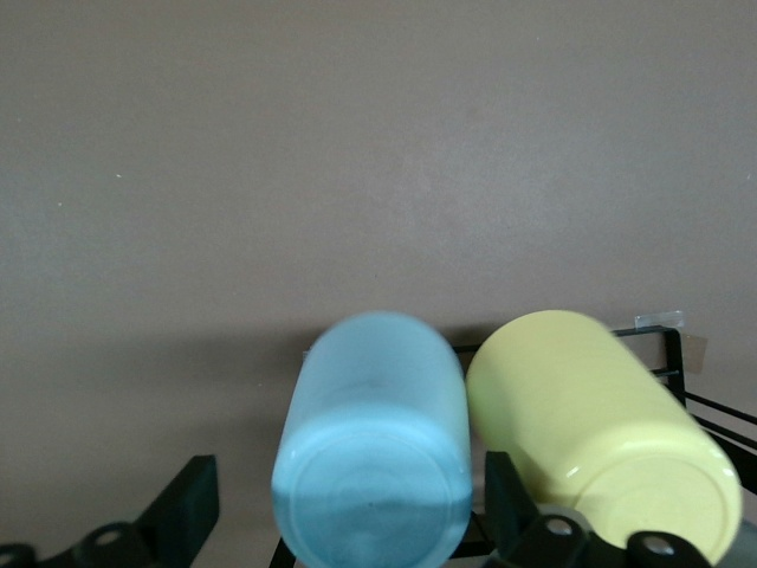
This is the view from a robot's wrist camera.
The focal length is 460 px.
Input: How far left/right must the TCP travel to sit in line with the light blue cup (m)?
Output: Right 0.008 m.
